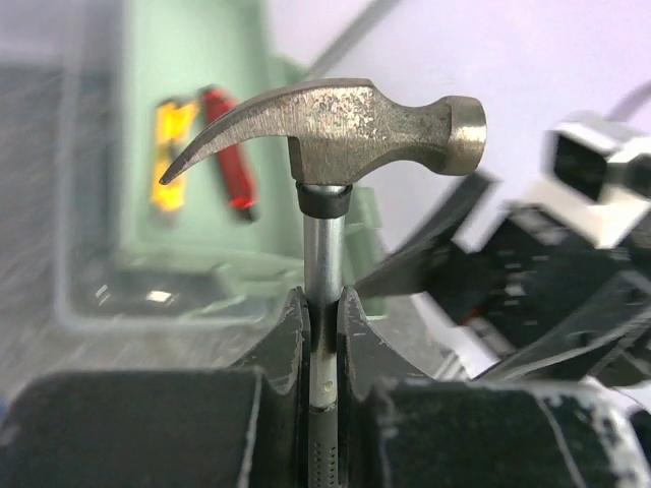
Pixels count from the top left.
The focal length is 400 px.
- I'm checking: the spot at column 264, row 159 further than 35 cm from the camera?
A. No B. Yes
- B.
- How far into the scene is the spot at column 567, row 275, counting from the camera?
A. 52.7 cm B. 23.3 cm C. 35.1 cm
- B.
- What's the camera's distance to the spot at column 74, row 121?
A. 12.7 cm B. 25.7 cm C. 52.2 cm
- C.
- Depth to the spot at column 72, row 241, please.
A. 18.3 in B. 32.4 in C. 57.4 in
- A.
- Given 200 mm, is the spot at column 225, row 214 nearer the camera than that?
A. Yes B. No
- B.
